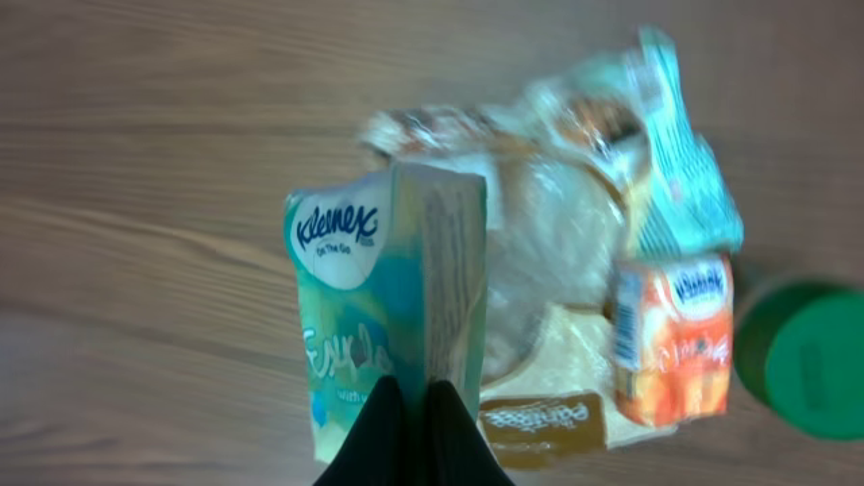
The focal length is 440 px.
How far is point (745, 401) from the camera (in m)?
0.27
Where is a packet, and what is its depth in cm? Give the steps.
Location: (672, 297)
Opposite edges: (673, 263), (673, 423)
Apparent span = 423 − 263 = 160 px
Physical span ≈ 7.5 cm
Depth = focal length × physical span ÷ apparent span = 440 × 7.5 ÷ 160 = 20.6 cm
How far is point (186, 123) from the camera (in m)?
0.27
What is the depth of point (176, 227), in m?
0.28
